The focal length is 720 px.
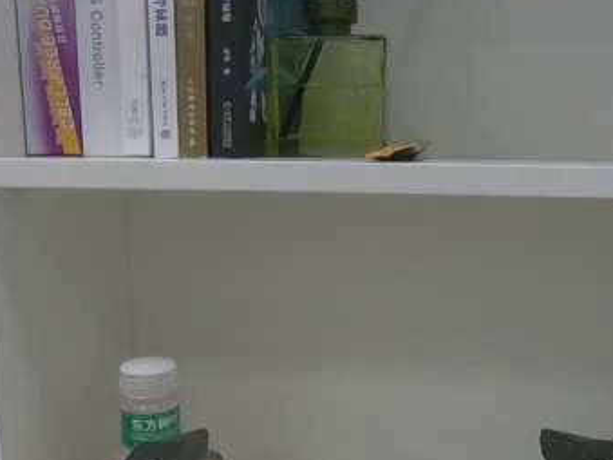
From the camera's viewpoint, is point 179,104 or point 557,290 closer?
point 179,104

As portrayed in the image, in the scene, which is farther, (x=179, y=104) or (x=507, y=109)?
(x=507, y=109)

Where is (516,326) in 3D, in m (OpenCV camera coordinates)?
(0.198, 0.092, 0.659)

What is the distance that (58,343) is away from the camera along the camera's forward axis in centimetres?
56.6

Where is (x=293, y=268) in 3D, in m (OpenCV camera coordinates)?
(-0.012, 0.038, 0.685)

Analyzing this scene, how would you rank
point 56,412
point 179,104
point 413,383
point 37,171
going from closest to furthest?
point 37,171 → point 179,104 → point 56,412 → point 413,383

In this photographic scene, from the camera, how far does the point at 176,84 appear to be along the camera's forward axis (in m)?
0.489

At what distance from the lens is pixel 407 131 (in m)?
0.653

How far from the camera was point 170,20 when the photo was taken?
1.590ft

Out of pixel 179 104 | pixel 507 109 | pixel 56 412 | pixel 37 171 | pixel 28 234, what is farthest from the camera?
pixel 507 109

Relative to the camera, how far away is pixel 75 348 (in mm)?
593

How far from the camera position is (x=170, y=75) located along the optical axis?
489 millimetres

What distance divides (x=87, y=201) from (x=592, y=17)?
0.462 meters

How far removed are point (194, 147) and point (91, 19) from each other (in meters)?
0.111

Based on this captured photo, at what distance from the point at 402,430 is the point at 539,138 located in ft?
1.003

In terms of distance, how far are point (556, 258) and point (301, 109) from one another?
0.923ft

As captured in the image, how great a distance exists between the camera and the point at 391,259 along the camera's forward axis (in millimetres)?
670

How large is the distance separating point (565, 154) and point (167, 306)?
40.3cm

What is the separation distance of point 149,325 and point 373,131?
322mm

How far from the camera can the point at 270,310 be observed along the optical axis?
2.274 ft

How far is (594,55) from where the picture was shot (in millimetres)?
622

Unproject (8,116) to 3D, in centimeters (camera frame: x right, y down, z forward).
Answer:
(-20.2, -7.6, 49.7)

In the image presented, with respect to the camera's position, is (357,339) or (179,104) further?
(357,339)
